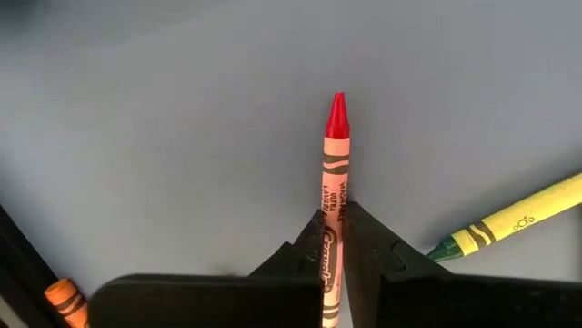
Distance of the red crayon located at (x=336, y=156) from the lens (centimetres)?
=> about 9.9 cm
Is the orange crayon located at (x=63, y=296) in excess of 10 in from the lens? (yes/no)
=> no
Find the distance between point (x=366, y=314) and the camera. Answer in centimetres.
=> about 6.6 cm
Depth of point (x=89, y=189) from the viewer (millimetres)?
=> about 115 mm
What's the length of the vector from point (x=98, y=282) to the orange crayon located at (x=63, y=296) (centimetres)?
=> about 1.3 cm
